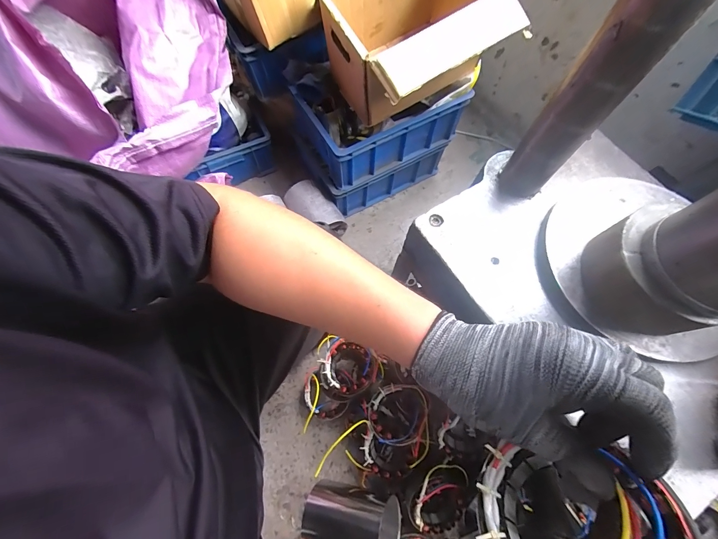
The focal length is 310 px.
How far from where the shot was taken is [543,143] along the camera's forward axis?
40.5cm

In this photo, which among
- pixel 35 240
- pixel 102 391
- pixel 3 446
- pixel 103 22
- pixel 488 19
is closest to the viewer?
pixel 3 446

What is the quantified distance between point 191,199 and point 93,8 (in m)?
0.71

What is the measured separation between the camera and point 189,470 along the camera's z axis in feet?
0.92

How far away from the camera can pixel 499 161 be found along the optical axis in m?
0.50

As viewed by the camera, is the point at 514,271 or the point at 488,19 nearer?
the point at 514,271

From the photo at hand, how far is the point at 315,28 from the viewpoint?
702 millimetres

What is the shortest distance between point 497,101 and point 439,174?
0.33 meters

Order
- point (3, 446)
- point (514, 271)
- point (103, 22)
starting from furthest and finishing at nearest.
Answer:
point (103, 22) → point (514, 271) → point (3, 446)

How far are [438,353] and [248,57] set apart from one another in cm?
79.6

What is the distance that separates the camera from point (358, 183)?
837mm

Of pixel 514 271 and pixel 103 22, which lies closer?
pixel 514 271

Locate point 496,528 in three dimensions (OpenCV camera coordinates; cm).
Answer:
(9.2, 17.3, 20.6)

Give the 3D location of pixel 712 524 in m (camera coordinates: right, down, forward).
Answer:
(0.461, 0.333, 0.403)

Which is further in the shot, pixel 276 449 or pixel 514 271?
pixel 276 449

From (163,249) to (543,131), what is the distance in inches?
17.71

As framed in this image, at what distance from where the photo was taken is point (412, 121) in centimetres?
74.3

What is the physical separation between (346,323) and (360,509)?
538 mm

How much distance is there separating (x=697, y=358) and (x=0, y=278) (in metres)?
0.64

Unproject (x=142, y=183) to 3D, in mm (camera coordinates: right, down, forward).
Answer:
(-179, -71, 255)

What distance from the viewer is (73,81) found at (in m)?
0.49

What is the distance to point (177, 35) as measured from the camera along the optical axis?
610 mm

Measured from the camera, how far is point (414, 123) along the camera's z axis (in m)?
0.75
